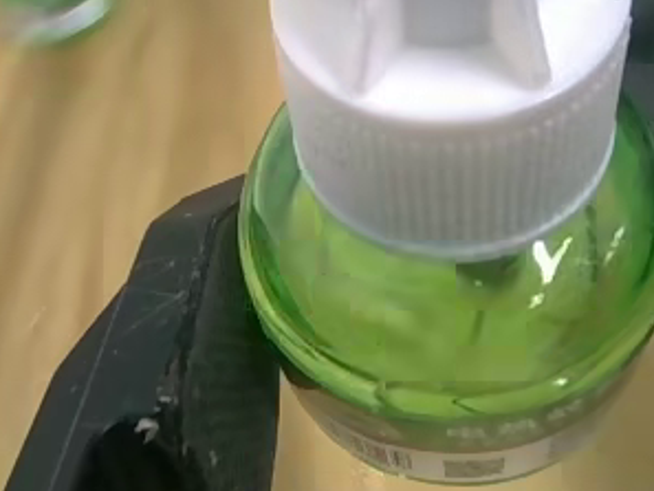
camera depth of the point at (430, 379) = 0.073 meters.
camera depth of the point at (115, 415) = 0.066 meters.
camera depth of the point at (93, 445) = 0.065 meters.
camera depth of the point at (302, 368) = 0.078 meters.
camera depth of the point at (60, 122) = 0.336 meters.
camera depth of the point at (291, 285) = 0.078 meters.
